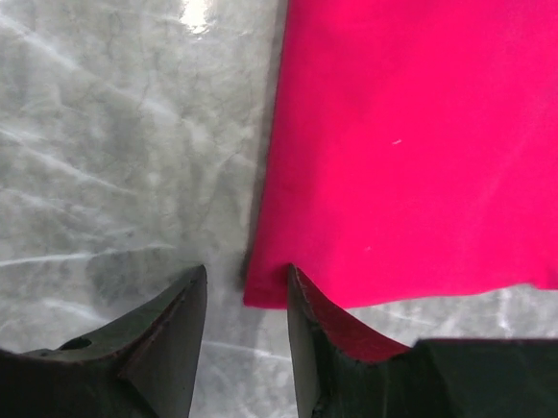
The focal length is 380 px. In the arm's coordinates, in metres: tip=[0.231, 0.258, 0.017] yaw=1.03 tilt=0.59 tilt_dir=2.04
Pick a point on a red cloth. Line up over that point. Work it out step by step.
Red cloth: at (411, 180)
Going straight down, the gripper lands at: (239, 266)
Error right in the image ~ 0.077 m
Error up in the image ~ 0.032 m
Image right, in the arm's axes = (cos(yaw), sin(yaw)) = (cos(1.03), sin(1.03)) = (0.515, 0.857)
Image up, in the arm's axes = (-sin(yaw), cos(yaw)) = (-0.857, 0.515)
Move = error right * image right + error up * image up = 0.077 * (0.515, 0.857) + 0.032 * (-0.857, 0.515) = (0.012, 0.082) m
Goal = tip + move = (0.231, 0.258) + (0.012, 0.082) = (0.243, 0.340) m
Length of the move = sqrt(0.012**2 + 0.082**2) = 0.083 m
Lined up to begin with (within 0.02 m)? 0.083 >= 0.02, so no
